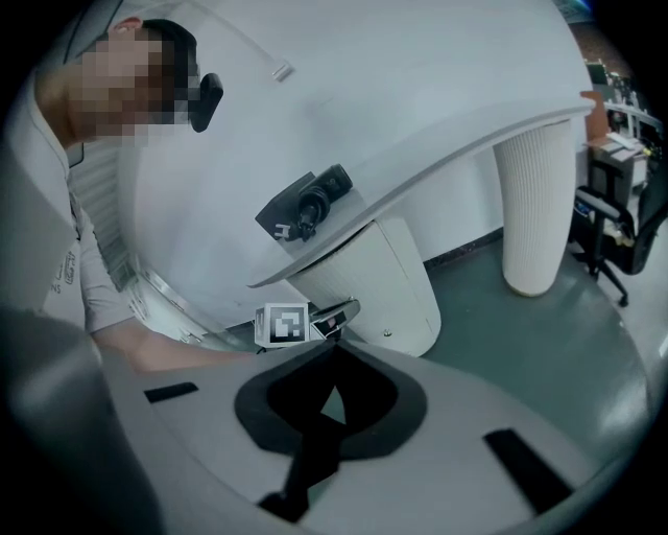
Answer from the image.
The camera sees the spot at [280, 183] at a depth of 72.0 centimetres.
The real-world distance between the spot at [309, 223] and the spot at [221, 320] is approximately 268.5 centimetres.
Between the spot at [192, 243] and the spot at [461, 257], the one that comes first in depth is the spot at [461, 257].
Checking the spot at [309, 223] against the spot at [221, 320], the farther from the camera turns out to be the spot at [221, 320].
Measured point to point, the spot at [280, 183] and the spot at [273, 339] are 75.0 centimetres apart.
The 3D distance between the spot at [368, 207] and the spot at [461, 257] comes to 94.8 centimetres.
The distance between the camera and the spot at [368, 207] comes out to 19.4 centimetres.
From the viewpoint of this photo, the spot at [273, 339] is 21.1 centimetres away.
